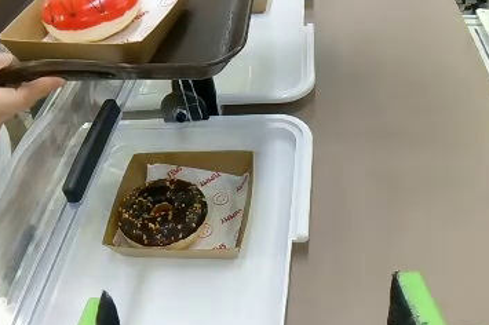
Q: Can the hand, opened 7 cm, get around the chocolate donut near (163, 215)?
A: no
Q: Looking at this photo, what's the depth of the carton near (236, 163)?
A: 0.555 m
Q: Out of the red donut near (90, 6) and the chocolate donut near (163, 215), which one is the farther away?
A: the chocolate donut
